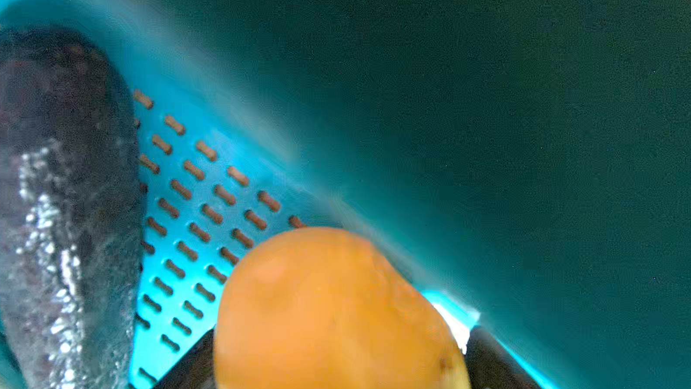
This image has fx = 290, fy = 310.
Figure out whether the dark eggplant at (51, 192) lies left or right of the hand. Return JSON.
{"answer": "left"}
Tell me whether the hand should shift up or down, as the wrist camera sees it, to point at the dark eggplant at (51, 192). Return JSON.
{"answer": "up"}
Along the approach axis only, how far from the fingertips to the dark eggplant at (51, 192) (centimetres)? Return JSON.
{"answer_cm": 0.9}
